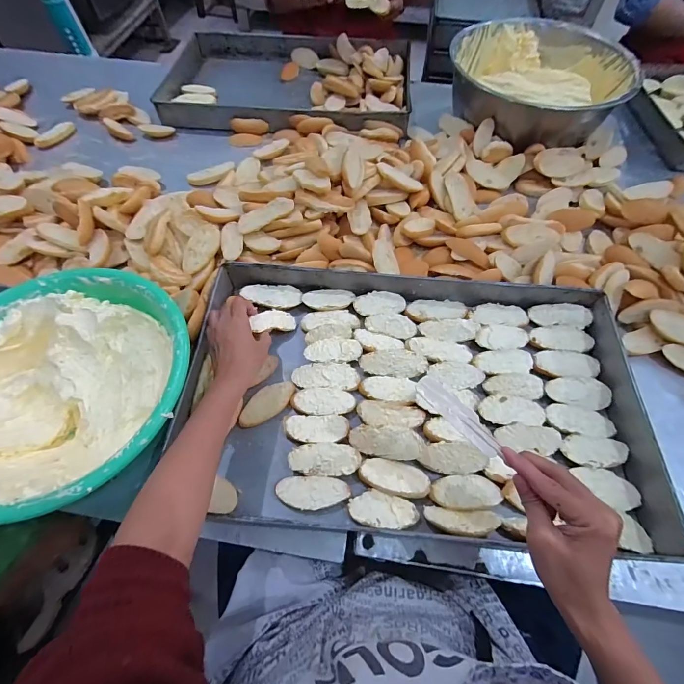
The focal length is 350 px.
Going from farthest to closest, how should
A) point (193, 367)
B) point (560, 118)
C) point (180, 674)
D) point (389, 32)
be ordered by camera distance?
point (389, 32)
point (560, 118)
point (193, 367)
point (180, 674)

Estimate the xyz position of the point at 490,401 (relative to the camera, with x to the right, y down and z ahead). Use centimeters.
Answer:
(20.9, 8.4, 49.5)

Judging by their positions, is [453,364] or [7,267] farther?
[7,267]

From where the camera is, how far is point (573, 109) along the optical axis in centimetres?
69.0

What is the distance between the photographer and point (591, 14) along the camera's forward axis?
1.903m

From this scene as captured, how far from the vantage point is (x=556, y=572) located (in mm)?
289

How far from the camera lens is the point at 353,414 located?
0.504 m

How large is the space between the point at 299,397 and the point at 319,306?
0.507 feet

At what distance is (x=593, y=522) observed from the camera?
28.4 centimetres

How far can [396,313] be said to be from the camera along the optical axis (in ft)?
1.868

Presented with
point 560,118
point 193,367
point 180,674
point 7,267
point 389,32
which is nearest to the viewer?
point 180,674

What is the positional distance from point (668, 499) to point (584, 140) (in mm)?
716

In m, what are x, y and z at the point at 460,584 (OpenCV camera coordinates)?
(0.154, 0.313, 0.455)

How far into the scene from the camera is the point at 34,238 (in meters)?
0.597

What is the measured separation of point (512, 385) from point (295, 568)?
0.386m

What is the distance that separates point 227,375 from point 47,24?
185.0 cm

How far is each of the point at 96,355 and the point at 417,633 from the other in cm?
50.7

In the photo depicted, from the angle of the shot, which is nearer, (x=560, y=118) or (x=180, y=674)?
(x=180, y=674)

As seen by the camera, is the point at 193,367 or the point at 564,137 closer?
the point at 193,367

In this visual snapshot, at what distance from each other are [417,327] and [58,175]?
30.21 inches

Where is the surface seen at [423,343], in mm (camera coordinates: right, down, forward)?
(125, 2, 544)

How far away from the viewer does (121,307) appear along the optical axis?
1.623 ft

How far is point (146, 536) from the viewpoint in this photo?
29.3 centimetres
